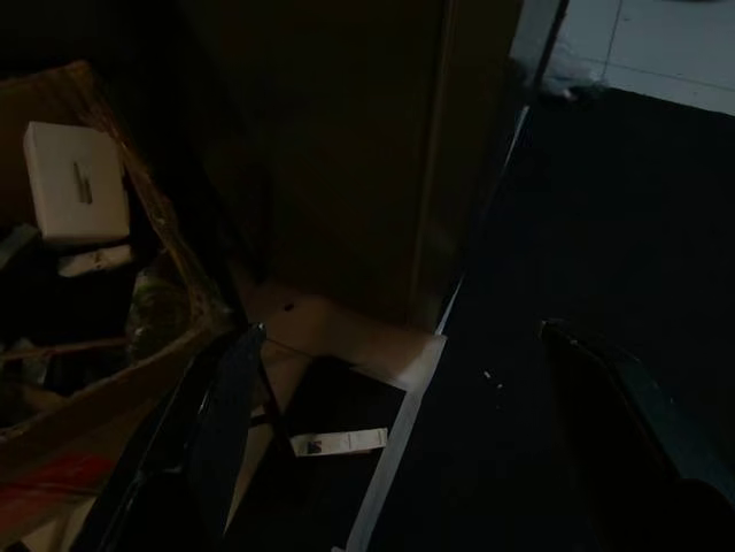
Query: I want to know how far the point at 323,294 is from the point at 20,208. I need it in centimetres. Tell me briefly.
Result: Looks like 50.6 centimetres.
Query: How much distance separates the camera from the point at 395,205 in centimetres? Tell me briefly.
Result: 58.6 centimetres.
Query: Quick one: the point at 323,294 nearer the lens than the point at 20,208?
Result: no
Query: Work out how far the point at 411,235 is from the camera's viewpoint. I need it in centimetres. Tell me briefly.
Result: Roughly 62.6 centimetres.
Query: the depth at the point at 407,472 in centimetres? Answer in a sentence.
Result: The depth is 74.1 centimetres.
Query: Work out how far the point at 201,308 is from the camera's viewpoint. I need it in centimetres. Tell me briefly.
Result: Somewhere near 28.7 centimetres.
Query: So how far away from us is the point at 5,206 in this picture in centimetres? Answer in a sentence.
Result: That's 45.1 centimetres.
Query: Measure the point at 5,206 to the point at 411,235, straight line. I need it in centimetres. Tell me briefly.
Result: About 45.0 centimetres, straight-line.
